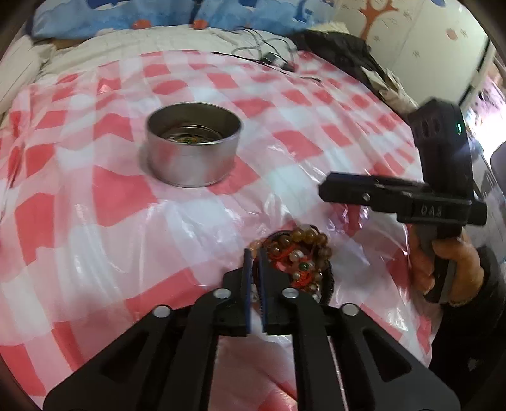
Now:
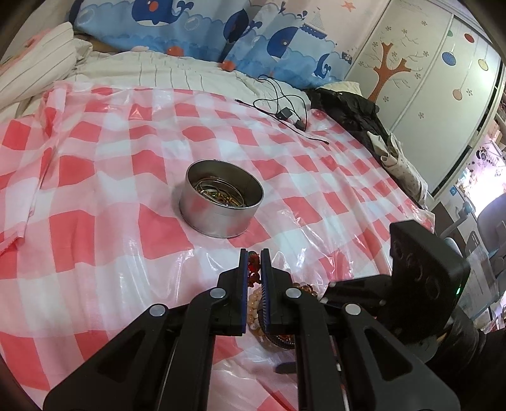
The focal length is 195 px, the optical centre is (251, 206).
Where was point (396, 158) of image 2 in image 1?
[396, 92]
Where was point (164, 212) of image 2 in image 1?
[128, 171]
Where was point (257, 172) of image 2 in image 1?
[239, 111]
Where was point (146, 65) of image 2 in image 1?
[112, 43]
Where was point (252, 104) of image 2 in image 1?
[231, 54]
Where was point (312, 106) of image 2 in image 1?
[298, 49]
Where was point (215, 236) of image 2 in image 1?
[190, 187]
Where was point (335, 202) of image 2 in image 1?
[336, 134]
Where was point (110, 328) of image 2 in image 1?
[73, 317]
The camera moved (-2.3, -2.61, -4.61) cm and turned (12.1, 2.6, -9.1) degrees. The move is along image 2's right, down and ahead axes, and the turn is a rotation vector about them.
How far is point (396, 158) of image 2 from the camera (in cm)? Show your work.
In image 1: (396, 92)
Lens distortion: too large to triangulate
Depth by eye ≈ 59.6 cm
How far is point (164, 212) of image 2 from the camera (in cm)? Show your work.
In image 1: (128, 171)
Lens distortion: too large to triangulate
Depth by eye ≈ 20.5 cm
